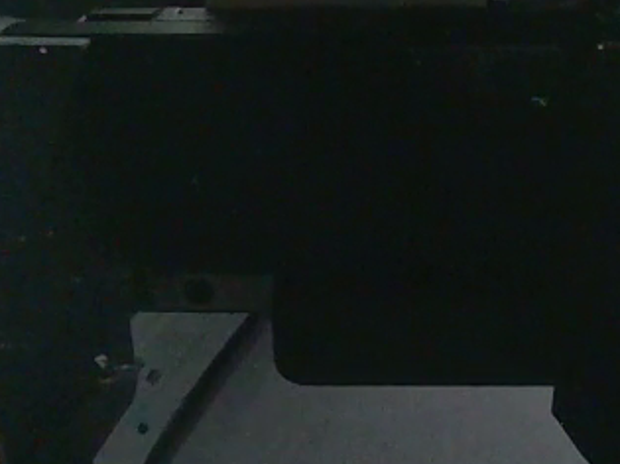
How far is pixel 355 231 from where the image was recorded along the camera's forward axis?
70mm

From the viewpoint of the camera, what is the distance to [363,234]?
7.0cm

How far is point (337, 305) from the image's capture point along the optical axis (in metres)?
0.071

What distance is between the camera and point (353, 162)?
0.069 m

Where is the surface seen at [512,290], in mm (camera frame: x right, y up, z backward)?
(17, -5, -69)

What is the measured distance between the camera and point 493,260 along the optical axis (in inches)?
2.72

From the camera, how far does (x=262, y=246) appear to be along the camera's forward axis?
0.230 feet

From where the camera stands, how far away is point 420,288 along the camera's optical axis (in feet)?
0.230

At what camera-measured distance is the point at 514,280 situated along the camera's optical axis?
0.227 ft

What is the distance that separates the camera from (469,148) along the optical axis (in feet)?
0.224
